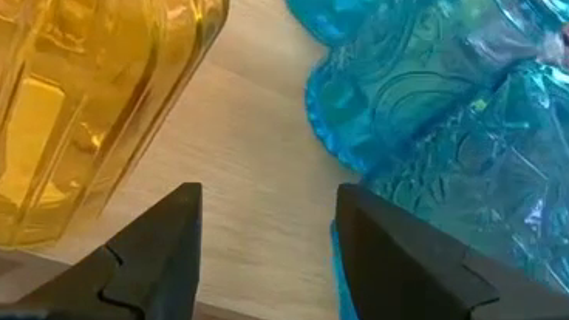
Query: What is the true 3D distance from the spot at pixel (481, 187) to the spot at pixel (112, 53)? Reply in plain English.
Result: ~10.0cm
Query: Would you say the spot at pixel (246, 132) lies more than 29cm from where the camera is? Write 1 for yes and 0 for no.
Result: 0
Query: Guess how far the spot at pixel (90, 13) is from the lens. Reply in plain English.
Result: 7.1cm from the camera.
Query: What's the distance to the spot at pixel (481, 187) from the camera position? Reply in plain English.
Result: 13.5cm or so.
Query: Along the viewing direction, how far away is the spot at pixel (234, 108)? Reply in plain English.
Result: I'd estimate 19.1cm.
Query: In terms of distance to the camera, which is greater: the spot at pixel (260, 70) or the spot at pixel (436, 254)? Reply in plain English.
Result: Probably the spot at pixel (260, 70).
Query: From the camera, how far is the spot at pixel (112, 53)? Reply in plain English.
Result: 7.8cm, roughly.
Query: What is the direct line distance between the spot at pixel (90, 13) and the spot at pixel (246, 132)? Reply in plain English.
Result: approx 12.0cm
